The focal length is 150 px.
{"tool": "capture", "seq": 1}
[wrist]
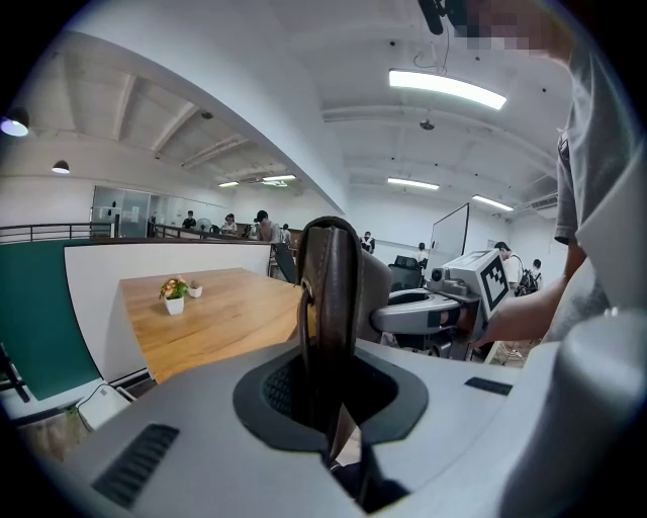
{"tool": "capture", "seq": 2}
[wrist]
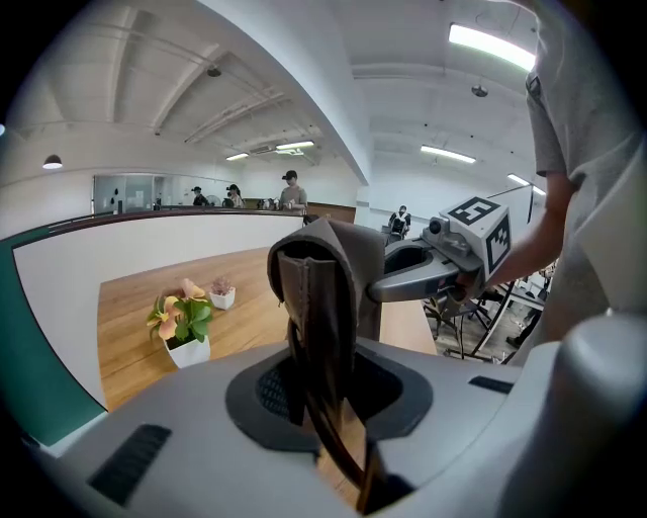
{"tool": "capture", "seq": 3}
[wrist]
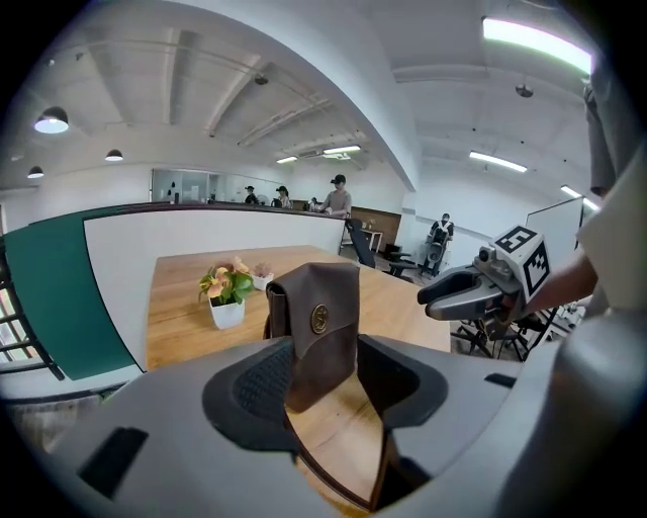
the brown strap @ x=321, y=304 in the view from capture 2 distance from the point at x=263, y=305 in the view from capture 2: 0.41 meters
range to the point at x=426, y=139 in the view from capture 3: 2.75 meters
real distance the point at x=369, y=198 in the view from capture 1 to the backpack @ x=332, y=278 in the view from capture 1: 5.37 meters
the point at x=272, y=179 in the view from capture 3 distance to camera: 6.24 meters
